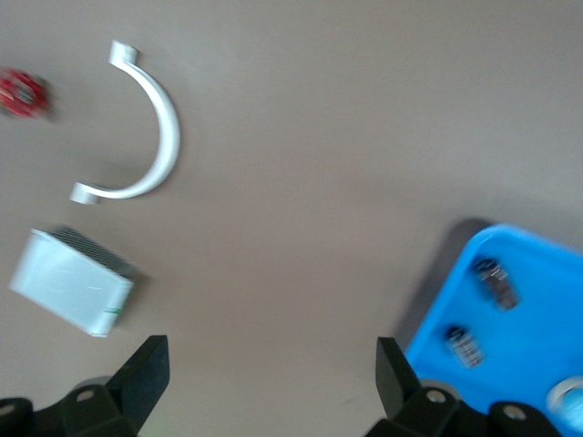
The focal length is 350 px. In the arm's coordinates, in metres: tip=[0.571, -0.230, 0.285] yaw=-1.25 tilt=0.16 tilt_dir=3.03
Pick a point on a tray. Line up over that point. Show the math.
Tray: pixel (537, 309)
Going straight down, the gripper lands at: (301, 219)
Offset right in the picture ≈ 0.303 m
Offset up in the picture ≈ -0.119 m
Picture right, in the arm's axes = (cos(yaw), sin(yaw)) = (cos(-1.25), sin(-1.25)) = (0.315, -0.949)
Picture up, in the arm's axes = (-sin(yaw), cos(yaw)) = (0.949, 0.315)
Move = offset right * picture right + offset up * picture up = 0.303 * (0.315, -0.949) + (-0.119) * (0.949, 0.315) = (-0.017, -0.325) m
New position = tip + move = (0.571, -0.230) + (-0.017, -0.325) = (0.554, -0.555) m
Length of the move = sqrt((-0.017)^2 + (-0.325)^2) = 0.325 m
Lined up to begin with (within 0.02 m)? 0.325 >= 0.02, so no
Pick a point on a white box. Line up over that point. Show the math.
White box: pixel (74, 280)
Going straight down, the gripper lands at: (301, 219)
Offset right in the picture ≈ -0.291 m
Offset up in the picture ≈ -0.072 m
Picture right, in the arm's axes = (cos(yaw), sin(yaw)) = (cos(-1.25), sin(-1.25)) = (0.315, -0.949)
Picture up, in the arm's axes = (-sin(yaw), cos(yaw)) = (0.949, 0.315)
Move = offset right * picture right + offset up * picture up = -0.291 * (0.315, -0.949) + (-0.072) * (0.949, 0.315) = (-0.160, 0.253) m
New position = tip + move = (0.571, -0.230) + (-0.160, 0.253) = (0.411, 0.023) m
Length of the move = sqrt((-0.160)^2 + 0.253^2) = 0.299 m
Lined up to begin with (within 0.02 m)? 0.299 >= 0.02, so no
